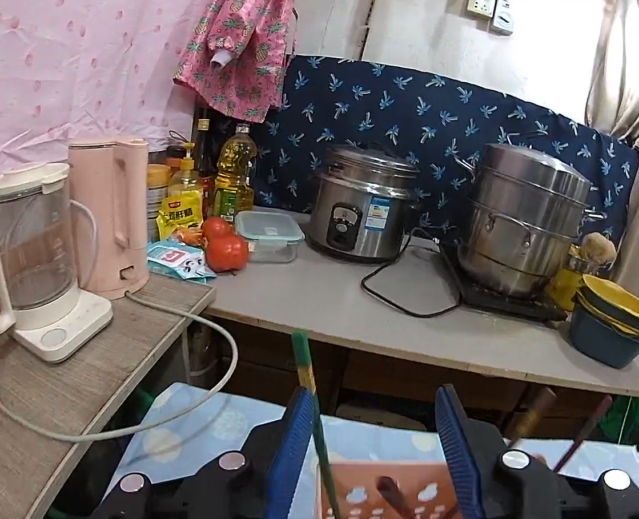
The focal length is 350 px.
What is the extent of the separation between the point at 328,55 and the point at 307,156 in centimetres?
36.3

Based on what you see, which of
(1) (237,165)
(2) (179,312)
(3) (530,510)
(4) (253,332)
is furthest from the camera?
(1) (237,165)

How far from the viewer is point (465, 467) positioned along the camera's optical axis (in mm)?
71

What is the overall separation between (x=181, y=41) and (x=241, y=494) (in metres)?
1.045

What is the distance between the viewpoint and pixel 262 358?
2.360 feet

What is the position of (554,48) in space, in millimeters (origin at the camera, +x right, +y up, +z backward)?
(758, 772, -853)

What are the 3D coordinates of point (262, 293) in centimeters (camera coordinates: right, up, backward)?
(-10.6, -6.1, -64.4)

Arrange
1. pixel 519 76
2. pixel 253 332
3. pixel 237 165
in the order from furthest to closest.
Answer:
pixel 519 76 > pixel 237 165 > pixel 253 332

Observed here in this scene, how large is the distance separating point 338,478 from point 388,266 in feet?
2.256

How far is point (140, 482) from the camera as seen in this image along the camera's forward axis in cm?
6.4

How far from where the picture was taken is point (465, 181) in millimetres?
1005

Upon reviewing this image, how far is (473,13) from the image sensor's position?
88.2 cm

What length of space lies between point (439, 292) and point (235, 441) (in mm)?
577

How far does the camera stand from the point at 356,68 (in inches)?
36.69

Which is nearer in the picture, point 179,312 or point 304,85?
point 179,312

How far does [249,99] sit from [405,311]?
0.751 m

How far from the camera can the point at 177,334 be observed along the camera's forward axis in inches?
18.28

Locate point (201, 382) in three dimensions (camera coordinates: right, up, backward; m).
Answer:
(-0.284, -0.277, -0.758)

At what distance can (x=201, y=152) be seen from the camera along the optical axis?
877 millimetres

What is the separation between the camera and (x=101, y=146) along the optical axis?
16.18 inches

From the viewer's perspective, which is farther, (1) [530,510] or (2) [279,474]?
(2) [279,474]

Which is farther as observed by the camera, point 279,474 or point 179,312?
point 179,312

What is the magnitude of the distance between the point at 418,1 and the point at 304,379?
1.223 m
